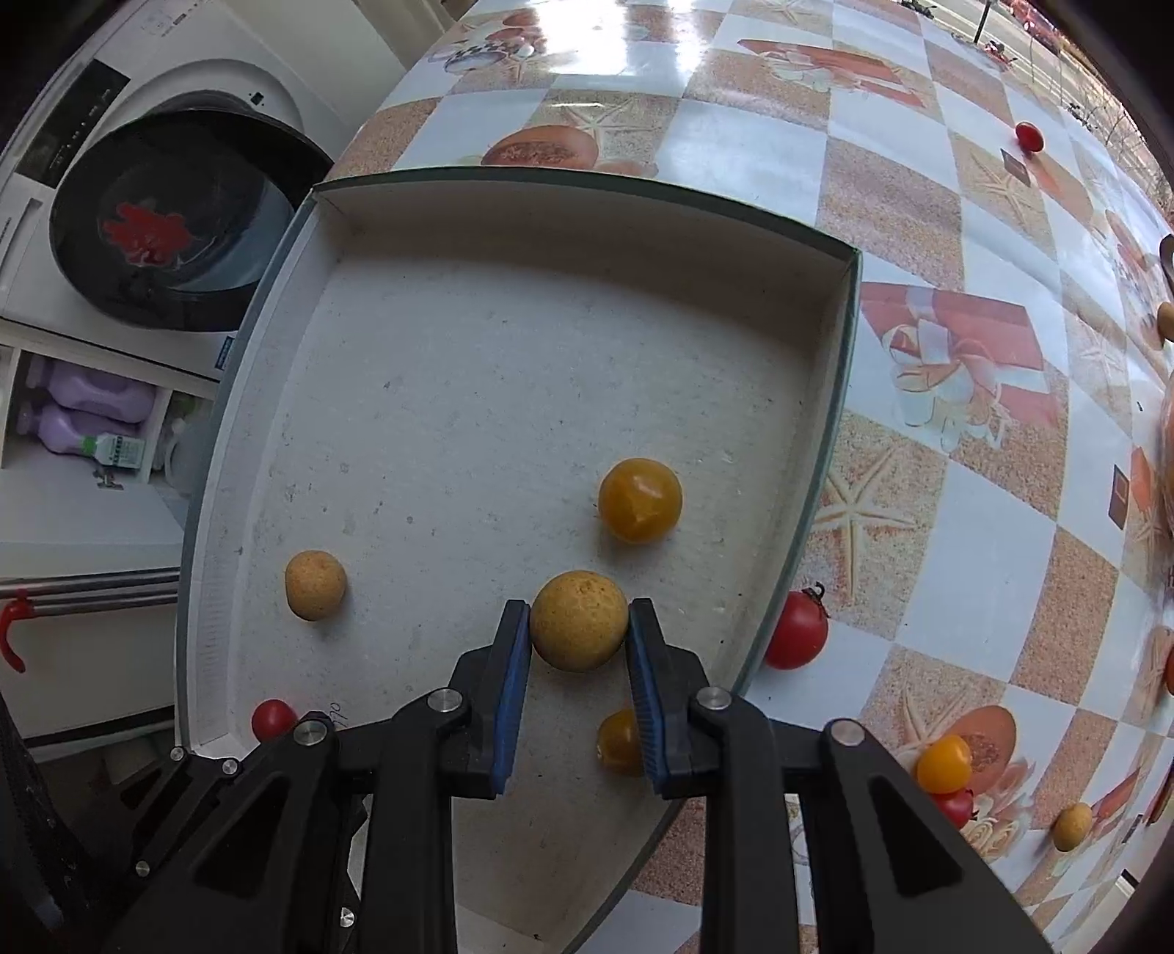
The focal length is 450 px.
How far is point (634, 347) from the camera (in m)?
0.135
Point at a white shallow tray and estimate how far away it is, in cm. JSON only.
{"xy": [458, 343], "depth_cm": 14.8}
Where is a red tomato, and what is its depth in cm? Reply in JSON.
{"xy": [275, 717], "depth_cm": 14.7}
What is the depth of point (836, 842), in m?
0.046
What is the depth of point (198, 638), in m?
0.155
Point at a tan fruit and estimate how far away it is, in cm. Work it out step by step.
Location: (580, 610)
Edge pixels: (564, 670), (592, 572)
Size in pixels = √((592 - 564)² + (670 - 572)²) = 102 px
Physical size ≈ 2.6 cm
Distance = focal length · physical size / size in pixels = 450 · 2.6 / 102 = 11.5 cm
